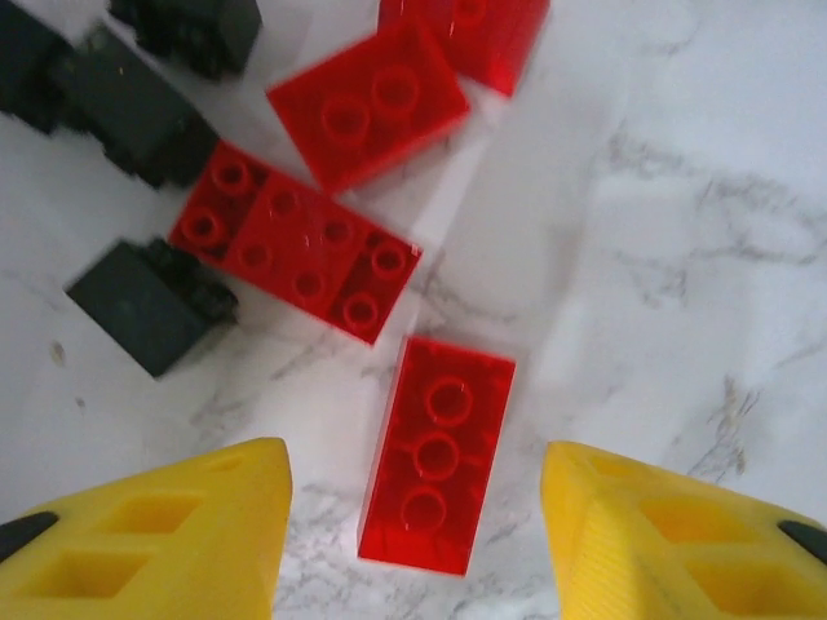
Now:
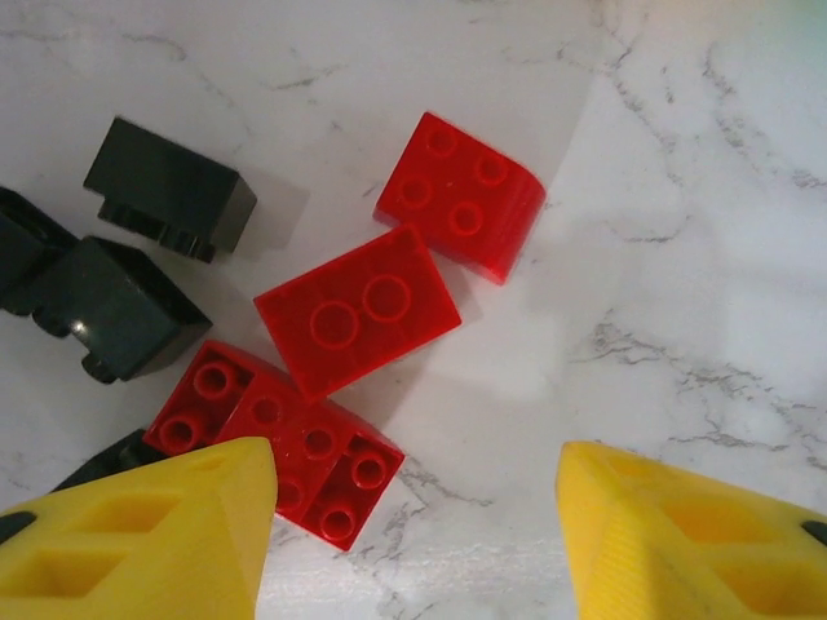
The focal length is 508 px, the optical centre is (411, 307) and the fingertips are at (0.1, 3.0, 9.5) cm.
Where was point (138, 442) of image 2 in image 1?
[163, 239]
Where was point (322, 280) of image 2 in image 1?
[331, 72]
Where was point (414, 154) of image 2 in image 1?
out of view
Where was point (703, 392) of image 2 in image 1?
[724, 204]
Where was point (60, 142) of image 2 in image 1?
out of view
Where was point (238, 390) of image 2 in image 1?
[256, 184]
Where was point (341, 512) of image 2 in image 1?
[364, 302]
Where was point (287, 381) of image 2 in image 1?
[303, 181]
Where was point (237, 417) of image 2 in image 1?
[256, 211]
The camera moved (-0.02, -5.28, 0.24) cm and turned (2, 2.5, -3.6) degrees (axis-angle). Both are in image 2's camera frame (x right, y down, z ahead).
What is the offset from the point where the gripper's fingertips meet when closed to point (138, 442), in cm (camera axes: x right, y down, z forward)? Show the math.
Match in image 1: (163, 239)
Lens distortion: small
With the camera's turn undone = (163, 239) rotated by (-2, -2.5, 3.6) degrees = (141, 239)
Disparity in y = 239 − 442 = -203 px
Pixels from centre = 239 − 307 = -68 px
Depth = (focal length × move down − pixels from centre × move ahead) ÷ disparity = (508 × (-5.28) − (-68) × 0.24) ÷ (-203) = (-2682.24 − (-16.32)) ÷ (-203) = -2665.92 ÷ (-203) = 13.1 cm
Right of the camera = (x − centre x) × depth ÷ focal length = (138 − 411) × 13.1 ÷ 508 = -7.0 cm
Down from the camera = (y − centre y) × depth ÷ focal length = (442 − 307) × 13.1 ÷ 508 = 3.5 cm
From the fingertips = (right, down, depth) − fingertips = (-7.0, 3.5, 13.1) − (0.1, 3.0, 9.5) = (-7.1, 0.5, 3.6) cm
Would closing now pinch that exact spot? no
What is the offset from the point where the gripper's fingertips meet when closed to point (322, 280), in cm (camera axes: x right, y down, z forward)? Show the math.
Match in image 1: (331, 72)
Lens distortion: small
With the camera's turn undone = (331, 72) rotated by (-2, -2.5, 3.6) degrees = (324, 86)
Disparity in y = 86 − 280 = -194 px
Pixels from centre = 86 − 307 = -221 px
Depth = (focal length × move down − pixels from centre × move ahead) ÷ disparity = (508 × (-5.28) − (-221) × 0.24) ÷ (-194) = (-2682.24 − (-53.04)) ÷ (-194) = -2629.2 ÷ (-194) = 13.6 cm
Right of the camera = (x − centre x) × depth ÷ focal length = (322 − 411) × 13.6 ÷ 508 = -2.4 cm
Down from the camera = (y − centre y) × depth ÷ focal length = (280 − 307) × 13.6 ÷ 508 = -0.7 cm
From the fingertips = (right, down, depth) − fingertips = (-2.4, -0.7, 13.6) − (0.1, 3.0, 9.5) = (-2.5, -3.7, 4.1) cm
Would closing now pinch that exact spot? no
